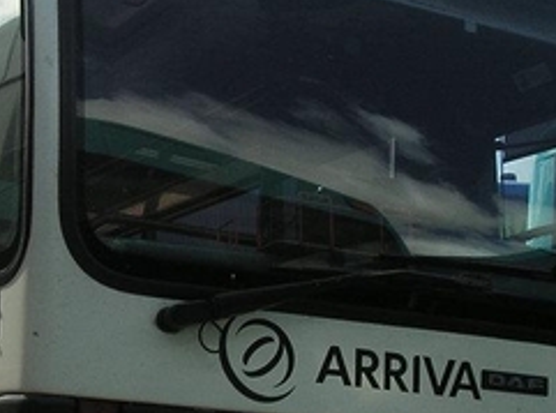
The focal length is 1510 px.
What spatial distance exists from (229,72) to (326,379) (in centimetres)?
88

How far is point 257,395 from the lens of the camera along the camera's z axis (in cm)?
372

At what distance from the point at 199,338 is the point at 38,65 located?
808 millimetres

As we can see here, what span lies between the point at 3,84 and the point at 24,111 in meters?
0.18

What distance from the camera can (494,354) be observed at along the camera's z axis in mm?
4047

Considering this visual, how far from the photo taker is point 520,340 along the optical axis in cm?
409

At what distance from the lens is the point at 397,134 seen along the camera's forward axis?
13.9 feet

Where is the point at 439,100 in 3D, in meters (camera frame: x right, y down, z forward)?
(0.46, -0.30, 4.37)

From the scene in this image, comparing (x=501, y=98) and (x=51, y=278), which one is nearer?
(x=51, y=278)

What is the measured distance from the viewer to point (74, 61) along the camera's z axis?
3.86 m

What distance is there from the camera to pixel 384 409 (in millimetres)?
3864

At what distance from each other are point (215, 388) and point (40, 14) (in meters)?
1.07

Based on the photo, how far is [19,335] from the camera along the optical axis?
3586 millimetres

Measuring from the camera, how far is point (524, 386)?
4.06 m

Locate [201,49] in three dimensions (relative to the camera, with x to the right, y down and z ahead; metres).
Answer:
(-0.20, -0.42, 4.07)

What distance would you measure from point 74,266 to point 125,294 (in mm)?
141

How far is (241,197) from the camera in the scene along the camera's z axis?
391 centimetres

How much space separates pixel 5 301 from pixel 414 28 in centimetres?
150

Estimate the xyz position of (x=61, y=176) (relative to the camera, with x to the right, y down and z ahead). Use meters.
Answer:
(-0.54, -0.08, 3.73)

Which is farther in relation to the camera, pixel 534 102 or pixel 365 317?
pixel 534 102

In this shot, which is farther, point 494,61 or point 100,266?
point 494,61
